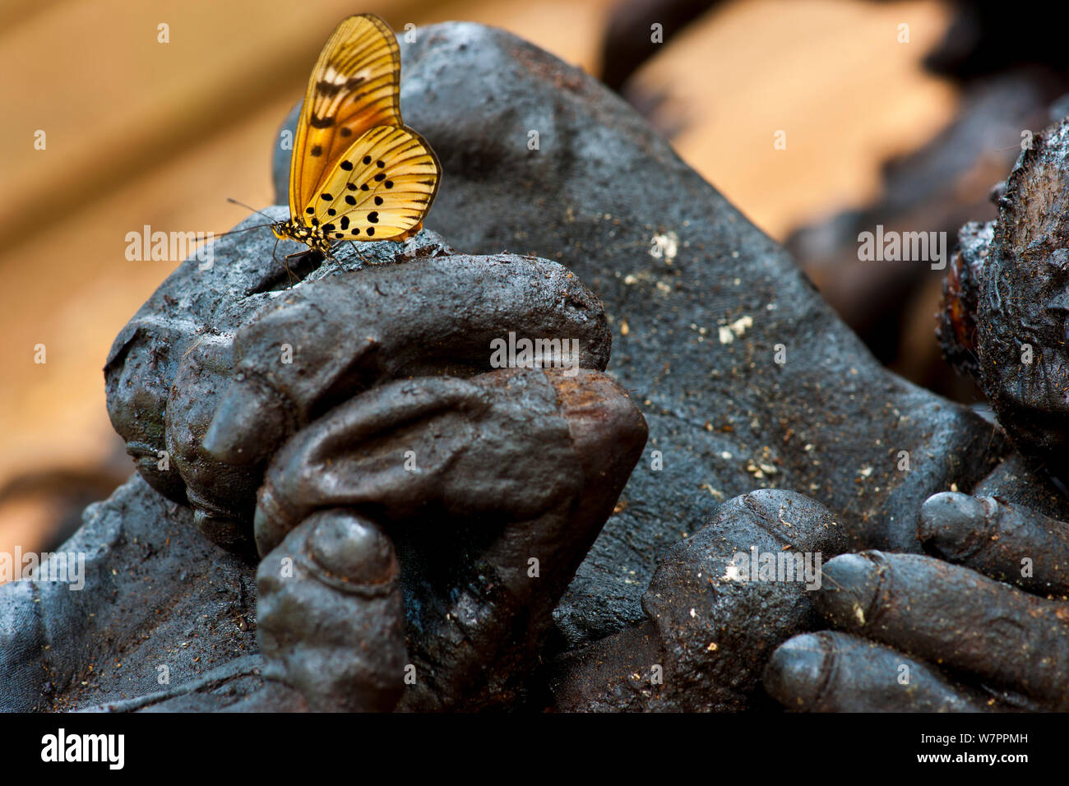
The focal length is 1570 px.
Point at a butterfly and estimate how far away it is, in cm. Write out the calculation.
Location: (356, 146)
Opposite edges: (352, 238), (363, 14)
Size in the image = sqrt((363 - 352)^2 + (238 - 14)^2) = 224 px
Physical size ≈ 3.0 cm
Distance = focal length * physical size / size in the image = 1570 * 3.0 / 224 = 21.0 cm
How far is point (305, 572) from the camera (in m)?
0.18
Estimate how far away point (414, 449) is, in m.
0.19
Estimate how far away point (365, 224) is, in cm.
21.1
